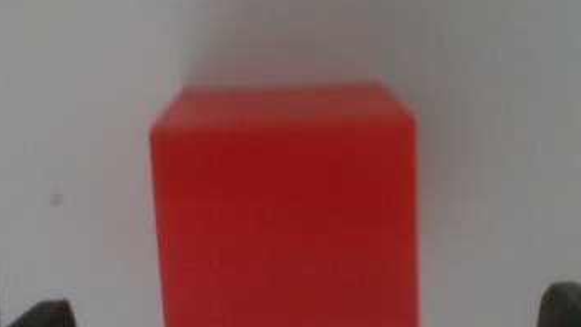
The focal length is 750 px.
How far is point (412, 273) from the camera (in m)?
0.143
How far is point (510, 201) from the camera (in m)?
0.194
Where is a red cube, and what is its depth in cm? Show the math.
Position in the image: (286, 231)
Edges: (156, 238), (416, 225)
Apparent size = sqrt((416 - 156)^2 + (238 - 225)^2) = 260 px
Real size: about 4.9 cm
Depth = focal length * real size / apparent size = 750 * 4.9 / 260 = 14.1 cm
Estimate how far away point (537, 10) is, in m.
0.185
